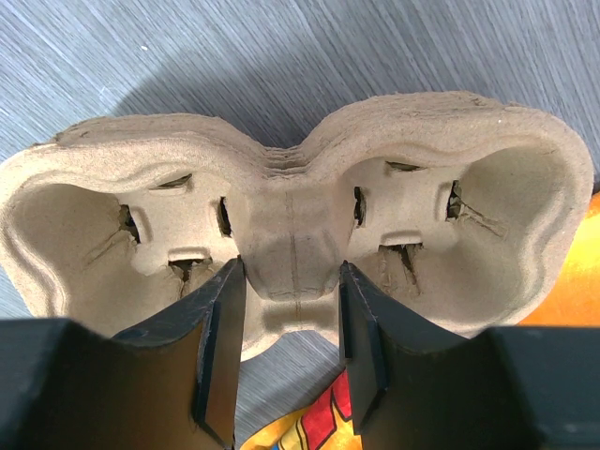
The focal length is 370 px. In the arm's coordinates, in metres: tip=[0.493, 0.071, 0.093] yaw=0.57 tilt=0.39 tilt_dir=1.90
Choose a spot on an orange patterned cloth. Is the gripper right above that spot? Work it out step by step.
Orange patterned cloth: pixel (320, 427)
Going straight down, the gripper lands at: (294, 268)
Error right in the image ≈ 0.021 m
Error up in the image ≈ -0.167 m
Image right, in the arm's axes = (cos(yaw), sin(yaw)) = (cos(0.57), sin(0.57)) = (0.842, 0.540)
Image up, in the arm's axes = (-sin(yaw), cos(yaw)) = (-0.540, 0.842)
Move = error right × image right + error up × image up = 0.021 × (0.842, 0.540) + (-0.167) × (-0.540, 0.842) = (0.108, -0.129) m
New position = tip + move = (0.493, 0.071) + (0.108, -0.129) = (0.601, -0.058) m
Length of the move = √(0.108² + (-0.129)²) = 0.168 m
Lined up (within 0.02 m)? 0.168 ≥ 0.02, so no
